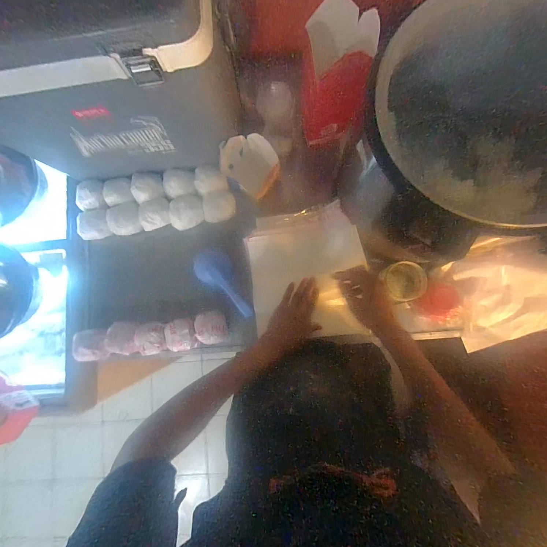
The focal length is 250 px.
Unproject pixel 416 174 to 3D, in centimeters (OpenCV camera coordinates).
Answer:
(30.2, -20.9, 54.0)

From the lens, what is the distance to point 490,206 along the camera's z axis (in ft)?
1.532

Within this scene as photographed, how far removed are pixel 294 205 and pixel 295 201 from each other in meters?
0.010

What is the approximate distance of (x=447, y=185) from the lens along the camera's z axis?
506 millimetres

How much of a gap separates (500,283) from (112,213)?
3.204 feet

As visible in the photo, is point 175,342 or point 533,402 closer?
point 175,342

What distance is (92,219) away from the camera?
69.0 cm

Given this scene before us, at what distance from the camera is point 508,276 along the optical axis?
1.844 ft

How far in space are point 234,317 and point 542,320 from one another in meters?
0.703

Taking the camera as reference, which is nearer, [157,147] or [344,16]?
[344,16]

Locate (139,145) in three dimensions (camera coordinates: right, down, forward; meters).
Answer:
(-0.296, -0.281, 0.562)

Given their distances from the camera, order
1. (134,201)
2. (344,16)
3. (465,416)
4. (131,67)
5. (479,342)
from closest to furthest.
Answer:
(131,67)
(344,16)
(479,342)
(134,201)
(465,416)

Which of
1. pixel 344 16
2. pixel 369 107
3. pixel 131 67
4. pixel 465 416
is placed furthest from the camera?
pixel 465 416

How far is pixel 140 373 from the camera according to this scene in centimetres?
88.8

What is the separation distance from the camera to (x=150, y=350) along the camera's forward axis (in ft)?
2.036

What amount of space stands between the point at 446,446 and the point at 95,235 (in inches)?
83.72

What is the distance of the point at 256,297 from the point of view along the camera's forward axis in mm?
617

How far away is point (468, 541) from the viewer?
1560 millimetres

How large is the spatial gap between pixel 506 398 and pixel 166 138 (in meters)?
1.927

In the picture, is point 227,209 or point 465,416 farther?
point 465,416

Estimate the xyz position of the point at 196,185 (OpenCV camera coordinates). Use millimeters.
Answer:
(-205, -234, 679)

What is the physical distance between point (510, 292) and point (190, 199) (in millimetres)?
800

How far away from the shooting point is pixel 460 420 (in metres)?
1.545
